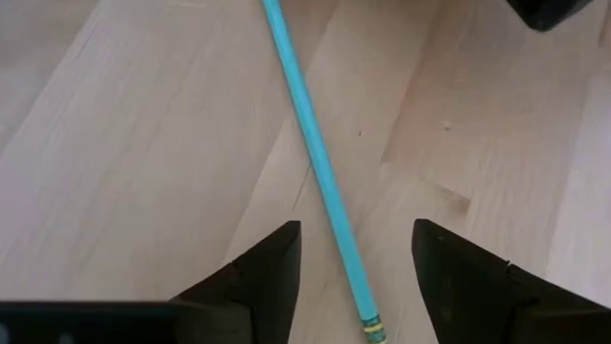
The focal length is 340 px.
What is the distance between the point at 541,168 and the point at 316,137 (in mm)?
115

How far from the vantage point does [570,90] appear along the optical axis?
6.89 inches

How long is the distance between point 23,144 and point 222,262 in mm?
86

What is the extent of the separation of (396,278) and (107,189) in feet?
0.40

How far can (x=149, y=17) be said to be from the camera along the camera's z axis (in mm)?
147

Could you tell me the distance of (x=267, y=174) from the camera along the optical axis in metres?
0.14

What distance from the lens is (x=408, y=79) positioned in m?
0.16

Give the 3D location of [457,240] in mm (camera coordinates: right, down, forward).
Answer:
(40, 18, 87)

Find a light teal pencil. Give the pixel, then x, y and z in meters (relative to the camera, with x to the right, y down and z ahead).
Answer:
(317,163), at (0.005, -0.004, 0.145)

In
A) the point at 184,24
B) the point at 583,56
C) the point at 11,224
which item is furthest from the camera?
the point at 583,56

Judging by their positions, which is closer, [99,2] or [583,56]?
[99,2]

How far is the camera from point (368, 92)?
0.16 meters

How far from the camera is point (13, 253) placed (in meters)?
0.12

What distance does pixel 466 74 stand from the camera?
166mm

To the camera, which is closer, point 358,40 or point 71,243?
point 71,243

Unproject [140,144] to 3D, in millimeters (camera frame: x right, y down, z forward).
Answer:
(-65, -11, 138)

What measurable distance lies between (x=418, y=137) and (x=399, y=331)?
8.5 centimetres

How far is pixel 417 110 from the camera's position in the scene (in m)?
0.16
